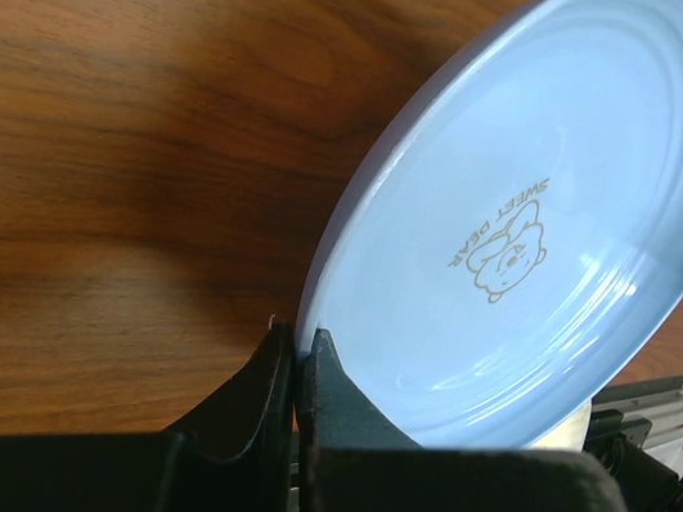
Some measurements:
What depth does the camera see the spot at [449, 293] at? -> Close to 0.179 m.
Along the viewing direction, how far away is the spot at [70, 272]? -> 0.168 m or so.
Where along the depth axis is the spot at [459, 264], counting from the camera? -> Close to 0.172 m.
Estimate depth: the spot at [279, 389]. -> Around 0.095 m.
How far back from the lens is the spot at [27, 232]? -> I'd estimate 0.156 m.
